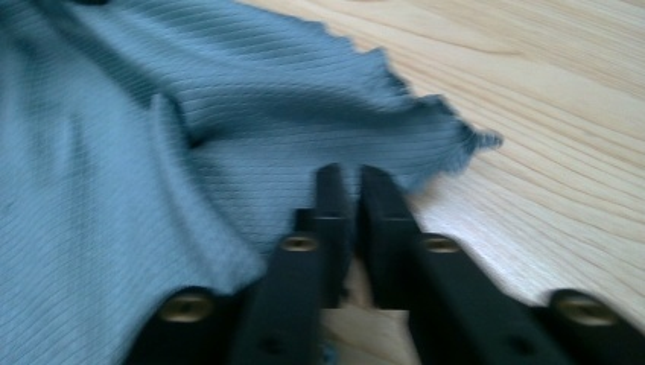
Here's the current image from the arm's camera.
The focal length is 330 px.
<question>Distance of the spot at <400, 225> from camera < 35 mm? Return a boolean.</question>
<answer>False</answer>
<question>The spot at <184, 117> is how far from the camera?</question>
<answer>101 mm.</answer>
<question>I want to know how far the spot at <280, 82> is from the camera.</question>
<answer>95 mm.</answer>
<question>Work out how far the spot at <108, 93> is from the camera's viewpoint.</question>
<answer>116 mm.</answer>
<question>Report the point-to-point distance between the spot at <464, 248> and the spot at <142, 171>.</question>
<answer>92 mm.</answer>
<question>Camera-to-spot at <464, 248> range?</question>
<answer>67 mm.</answer>
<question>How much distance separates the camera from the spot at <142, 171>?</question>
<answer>100 mm.</answer>
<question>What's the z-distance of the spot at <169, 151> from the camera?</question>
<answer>98 mm.</answer>
